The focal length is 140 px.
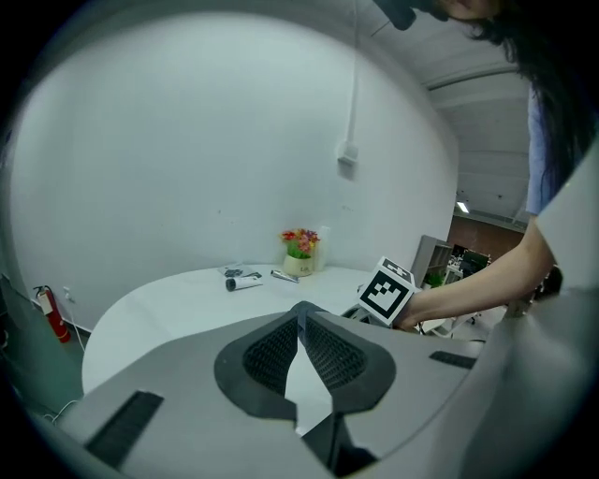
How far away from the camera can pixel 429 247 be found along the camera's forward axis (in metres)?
0.995

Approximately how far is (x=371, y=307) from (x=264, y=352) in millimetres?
169

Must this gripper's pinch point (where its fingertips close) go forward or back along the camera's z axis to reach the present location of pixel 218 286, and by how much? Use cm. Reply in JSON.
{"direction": "forward", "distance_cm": 29.5}

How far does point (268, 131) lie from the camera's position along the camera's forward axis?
47.9 cm

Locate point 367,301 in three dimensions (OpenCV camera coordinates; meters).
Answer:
(0.095, 0.086, 0.185)

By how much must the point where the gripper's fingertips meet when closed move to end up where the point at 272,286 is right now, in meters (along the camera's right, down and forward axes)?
(-0.107, 0.102, 0.363)

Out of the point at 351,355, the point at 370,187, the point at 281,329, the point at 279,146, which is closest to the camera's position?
the point at 351,355

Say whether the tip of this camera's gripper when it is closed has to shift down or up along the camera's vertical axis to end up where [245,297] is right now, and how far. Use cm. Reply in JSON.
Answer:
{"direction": "down", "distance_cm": 11.3}

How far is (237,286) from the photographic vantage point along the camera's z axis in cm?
40.6

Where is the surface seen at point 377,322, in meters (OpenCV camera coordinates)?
(0.112, 0.118, 0.177)

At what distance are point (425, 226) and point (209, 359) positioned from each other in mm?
1570

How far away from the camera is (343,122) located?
0.562 meters

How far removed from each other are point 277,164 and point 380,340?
616 millimetres

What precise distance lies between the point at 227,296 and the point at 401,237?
44.77 inches

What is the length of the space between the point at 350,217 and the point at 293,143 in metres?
0.456

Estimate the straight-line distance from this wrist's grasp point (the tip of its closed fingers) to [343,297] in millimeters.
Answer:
423

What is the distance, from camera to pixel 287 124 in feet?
1.620

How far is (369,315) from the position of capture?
0.184 meters

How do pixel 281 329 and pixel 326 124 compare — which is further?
pixel 326 124

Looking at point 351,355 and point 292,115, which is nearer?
point 351,355

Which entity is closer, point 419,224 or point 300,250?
point 300,250

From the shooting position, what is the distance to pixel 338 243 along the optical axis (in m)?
0.741

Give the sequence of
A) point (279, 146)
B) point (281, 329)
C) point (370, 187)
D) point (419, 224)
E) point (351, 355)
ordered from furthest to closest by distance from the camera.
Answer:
point (419, 224)
point (370, 187)
point (279, 146)
point (281, 329)
point (351, 355)

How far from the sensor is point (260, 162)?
508 mm

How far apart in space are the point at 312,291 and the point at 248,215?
0.387 m

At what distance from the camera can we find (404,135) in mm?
709

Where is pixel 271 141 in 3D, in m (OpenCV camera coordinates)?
(-0.119, -0.409, 0.497)
